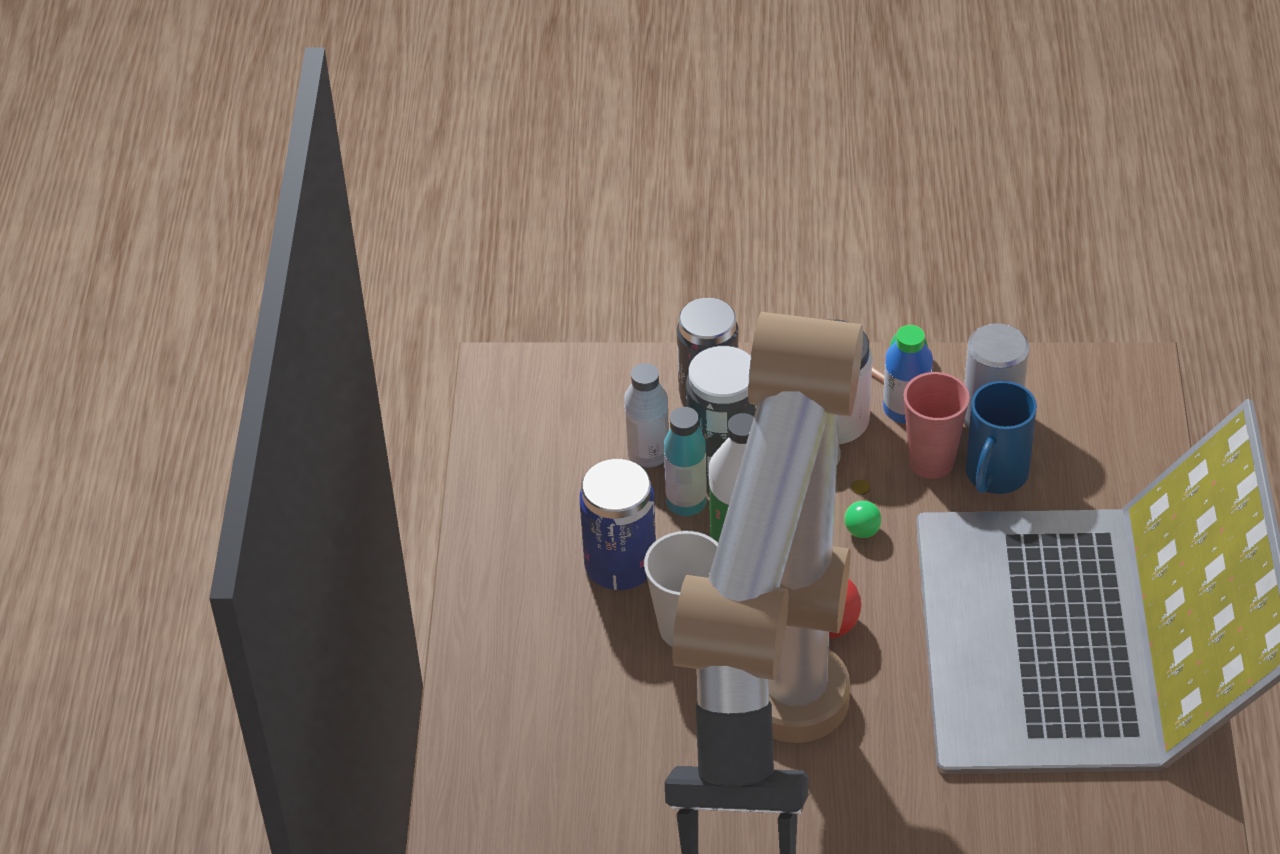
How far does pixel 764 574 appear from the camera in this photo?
93.35 inches

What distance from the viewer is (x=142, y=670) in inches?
143.05

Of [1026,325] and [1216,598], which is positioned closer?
[1216,598]

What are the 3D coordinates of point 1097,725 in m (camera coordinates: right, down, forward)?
(0.458, 0.299, 2.685)

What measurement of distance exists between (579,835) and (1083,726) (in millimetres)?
516

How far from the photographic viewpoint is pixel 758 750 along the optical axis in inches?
94.29

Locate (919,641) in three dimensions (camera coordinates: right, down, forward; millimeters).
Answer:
(289, 222, 2778)

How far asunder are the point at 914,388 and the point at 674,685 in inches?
16.68

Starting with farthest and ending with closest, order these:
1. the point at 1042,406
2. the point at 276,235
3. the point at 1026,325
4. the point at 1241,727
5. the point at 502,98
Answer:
the point at 502,98
the point at 1026,325
the point at 1241,727
the point at 1042,406
the point at 276,235

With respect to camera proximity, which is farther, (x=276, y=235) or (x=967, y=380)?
(x=967, y=380)

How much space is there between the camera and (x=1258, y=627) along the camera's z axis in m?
2.59

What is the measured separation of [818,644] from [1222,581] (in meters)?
0.41

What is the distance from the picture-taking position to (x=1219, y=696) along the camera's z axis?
2.61 meters

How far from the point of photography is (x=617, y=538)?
2765 millimetres

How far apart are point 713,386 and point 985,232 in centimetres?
141.5

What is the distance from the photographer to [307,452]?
8.783 ft

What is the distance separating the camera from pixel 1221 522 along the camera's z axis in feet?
8.88
